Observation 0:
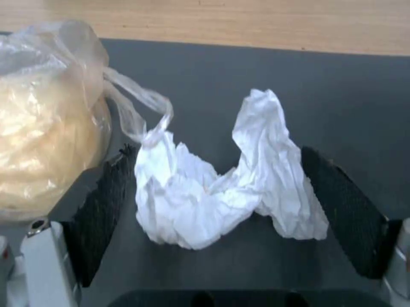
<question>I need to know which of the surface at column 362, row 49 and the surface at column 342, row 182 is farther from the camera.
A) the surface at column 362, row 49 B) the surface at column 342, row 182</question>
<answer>A</answer>
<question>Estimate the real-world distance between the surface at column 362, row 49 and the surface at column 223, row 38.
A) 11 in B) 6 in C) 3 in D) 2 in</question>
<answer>B</answer>
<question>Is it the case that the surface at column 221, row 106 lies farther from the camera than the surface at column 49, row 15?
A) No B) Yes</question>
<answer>A</answer>
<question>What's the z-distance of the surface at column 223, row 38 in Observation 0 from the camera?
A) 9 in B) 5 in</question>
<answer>A</answer>
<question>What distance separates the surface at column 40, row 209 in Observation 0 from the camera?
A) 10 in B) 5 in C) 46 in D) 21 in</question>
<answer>B</answer>
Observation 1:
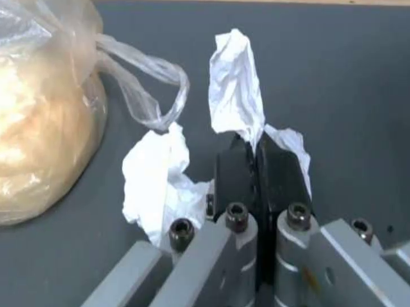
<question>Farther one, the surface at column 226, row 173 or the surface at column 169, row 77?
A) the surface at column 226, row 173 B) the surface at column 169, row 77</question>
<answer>B</answer>
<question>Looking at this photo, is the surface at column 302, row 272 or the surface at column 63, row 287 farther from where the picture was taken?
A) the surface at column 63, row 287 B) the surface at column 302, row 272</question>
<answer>A</answer>
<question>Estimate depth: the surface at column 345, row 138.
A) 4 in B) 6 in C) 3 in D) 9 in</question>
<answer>B</answer>
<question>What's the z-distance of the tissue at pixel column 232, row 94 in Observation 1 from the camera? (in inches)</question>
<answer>5 in</answer>
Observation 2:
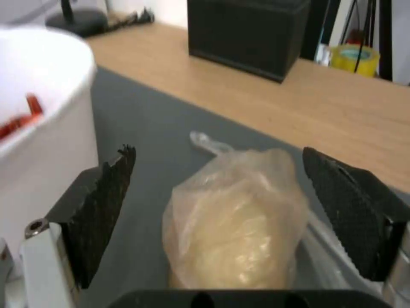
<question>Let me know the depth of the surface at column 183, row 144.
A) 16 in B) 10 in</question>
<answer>B</answer>
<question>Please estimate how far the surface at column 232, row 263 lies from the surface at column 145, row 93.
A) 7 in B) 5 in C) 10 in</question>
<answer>C</answer>
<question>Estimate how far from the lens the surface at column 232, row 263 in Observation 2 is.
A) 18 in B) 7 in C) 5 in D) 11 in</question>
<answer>C</answer>
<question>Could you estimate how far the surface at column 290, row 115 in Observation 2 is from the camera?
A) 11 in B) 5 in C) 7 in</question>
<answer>A</answer>
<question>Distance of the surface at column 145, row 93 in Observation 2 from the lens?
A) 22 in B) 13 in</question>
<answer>B</answer>
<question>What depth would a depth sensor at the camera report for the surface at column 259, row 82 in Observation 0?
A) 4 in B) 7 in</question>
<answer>B</answer>
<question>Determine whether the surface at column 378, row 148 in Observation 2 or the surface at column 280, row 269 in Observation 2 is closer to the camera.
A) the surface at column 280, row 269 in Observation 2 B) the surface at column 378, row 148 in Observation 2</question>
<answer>A</answer>
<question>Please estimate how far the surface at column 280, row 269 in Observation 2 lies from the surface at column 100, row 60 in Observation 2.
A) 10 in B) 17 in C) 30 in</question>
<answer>B</answer>
